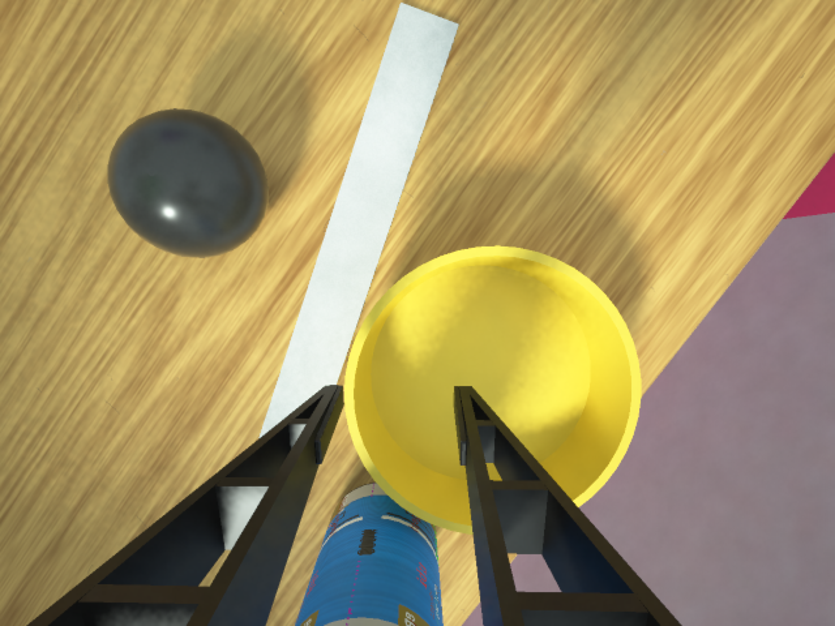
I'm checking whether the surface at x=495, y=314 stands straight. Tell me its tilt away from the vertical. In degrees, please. 90
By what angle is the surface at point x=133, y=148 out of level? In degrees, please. 23
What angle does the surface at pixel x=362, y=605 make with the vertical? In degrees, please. 0
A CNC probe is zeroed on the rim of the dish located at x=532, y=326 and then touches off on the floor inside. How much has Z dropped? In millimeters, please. 32
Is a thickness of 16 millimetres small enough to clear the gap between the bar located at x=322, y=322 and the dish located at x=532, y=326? Nope.
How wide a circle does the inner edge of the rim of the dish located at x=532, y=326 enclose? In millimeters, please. 110
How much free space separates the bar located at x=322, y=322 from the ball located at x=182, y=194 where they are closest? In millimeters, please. 28
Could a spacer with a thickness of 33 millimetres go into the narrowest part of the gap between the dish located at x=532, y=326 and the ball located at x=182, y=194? Yep.
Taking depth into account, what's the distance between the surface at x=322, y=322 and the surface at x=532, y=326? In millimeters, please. 98
